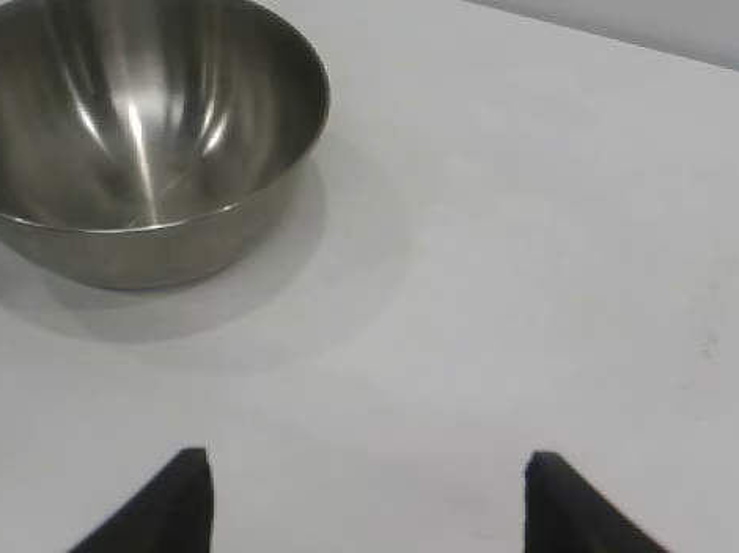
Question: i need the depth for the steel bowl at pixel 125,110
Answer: About 53.5 cm.

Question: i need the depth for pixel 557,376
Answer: About 44.6 cm.

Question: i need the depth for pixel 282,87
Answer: About 50.7 cm.

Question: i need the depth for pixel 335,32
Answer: About 66.6 cm.

